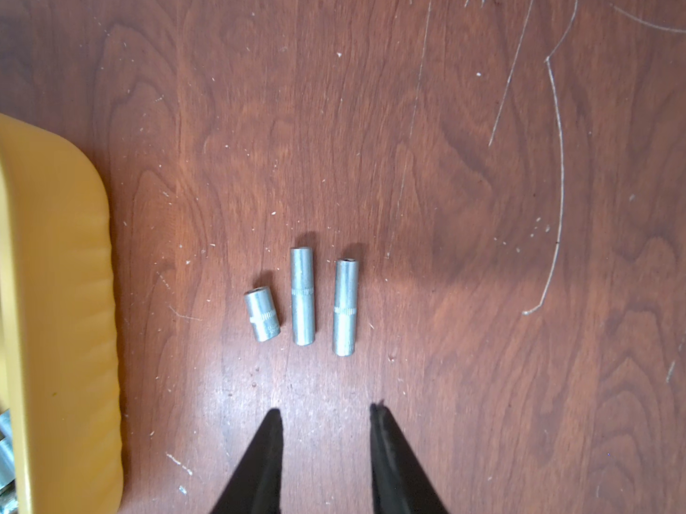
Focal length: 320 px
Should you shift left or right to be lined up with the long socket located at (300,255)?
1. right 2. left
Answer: 2.
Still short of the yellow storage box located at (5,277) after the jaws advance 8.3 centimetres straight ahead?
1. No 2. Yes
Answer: 1.
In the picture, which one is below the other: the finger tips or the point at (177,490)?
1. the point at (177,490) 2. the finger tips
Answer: 1.
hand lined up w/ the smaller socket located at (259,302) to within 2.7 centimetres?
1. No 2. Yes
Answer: 1.
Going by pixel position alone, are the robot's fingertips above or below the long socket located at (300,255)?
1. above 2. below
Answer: 2.
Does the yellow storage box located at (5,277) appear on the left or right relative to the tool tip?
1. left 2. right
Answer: 1.
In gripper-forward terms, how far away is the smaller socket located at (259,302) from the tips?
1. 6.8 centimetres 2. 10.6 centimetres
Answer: 1.
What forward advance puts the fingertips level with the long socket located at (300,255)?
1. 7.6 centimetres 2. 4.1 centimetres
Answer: 1.
